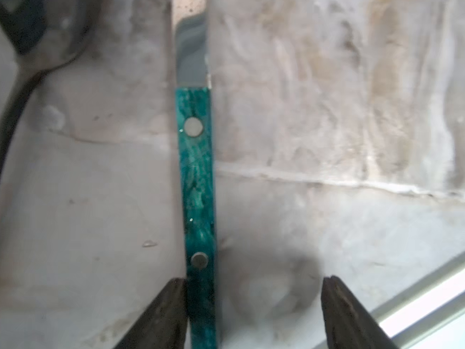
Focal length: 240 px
To lose sight of the spoon at (13, 6) as quickly as possible by panning, which way should the camera go, right or left?
right
Drawing a vertical divider line midway between the spoon at (13, 6) and the fork at (197, 172), which side of it is the spoon at (13, 6) on, left or right?
left
